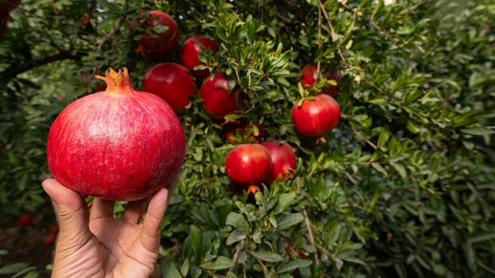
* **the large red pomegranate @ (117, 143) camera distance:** 246 mm
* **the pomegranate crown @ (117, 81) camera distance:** 267 mm
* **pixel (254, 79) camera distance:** 332 mm
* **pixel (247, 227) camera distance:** 318 mm
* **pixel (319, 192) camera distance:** 393 mm
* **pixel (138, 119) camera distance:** 253 mm
